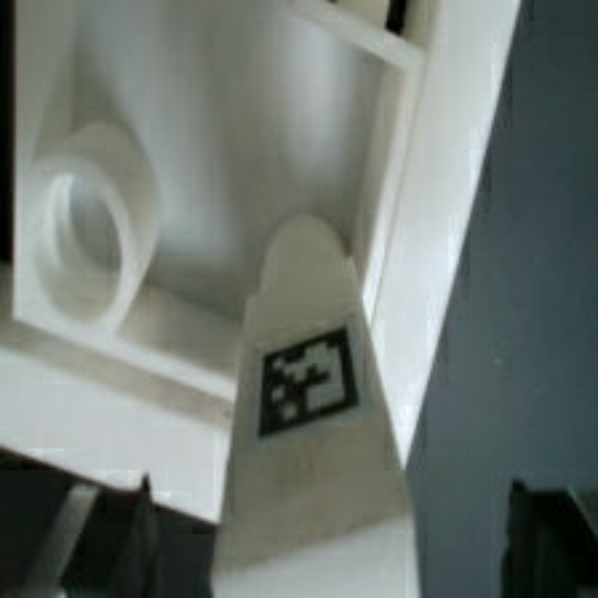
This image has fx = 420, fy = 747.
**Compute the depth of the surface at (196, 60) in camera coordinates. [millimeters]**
139 mm

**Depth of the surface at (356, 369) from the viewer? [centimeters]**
9.2 cm

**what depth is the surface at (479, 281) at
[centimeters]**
16.4 cm

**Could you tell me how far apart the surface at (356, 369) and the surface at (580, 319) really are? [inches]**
5.0 in

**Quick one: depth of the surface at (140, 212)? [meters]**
0.131 m

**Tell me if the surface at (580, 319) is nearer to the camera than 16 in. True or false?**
true

